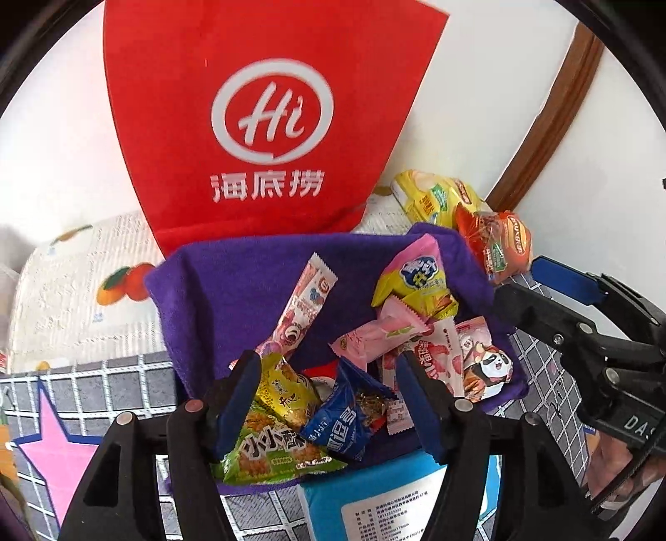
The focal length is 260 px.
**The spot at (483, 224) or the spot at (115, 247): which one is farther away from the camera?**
spot at (483, 224)

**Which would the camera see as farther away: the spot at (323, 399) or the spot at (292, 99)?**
spot at (323, 399)

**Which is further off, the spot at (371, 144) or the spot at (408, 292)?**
spot at (408, 292)

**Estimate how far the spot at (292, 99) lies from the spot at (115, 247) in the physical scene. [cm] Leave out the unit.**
26.4

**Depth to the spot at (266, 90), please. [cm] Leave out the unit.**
12.2

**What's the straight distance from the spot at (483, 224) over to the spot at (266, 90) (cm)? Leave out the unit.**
30.7

